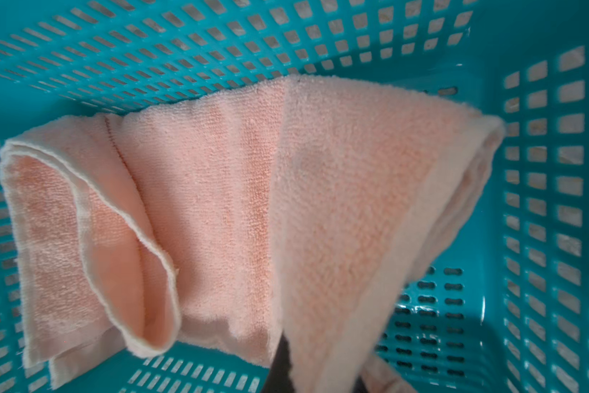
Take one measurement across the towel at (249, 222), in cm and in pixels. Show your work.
True size: about 18.5 cm
Edge pixels: (247, 360), (252, 85)
Size in pixels = sqrt((252 - 247)^2 + (360 - 85)^2) = 275 px
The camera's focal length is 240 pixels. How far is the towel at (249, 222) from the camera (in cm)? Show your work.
Depth = focal length * true size / size in pixels = 240 * 18.5 / 275 = 16.1 cm
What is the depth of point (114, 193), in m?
0.166
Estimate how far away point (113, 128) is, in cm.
17.8
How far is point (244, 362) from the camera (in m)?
0.199
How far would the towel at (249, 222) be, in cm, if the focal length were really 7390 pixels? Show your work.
Depth = focal length * true size / size in pixels = 7390 * 18.5 / 275 = 497.1 cm
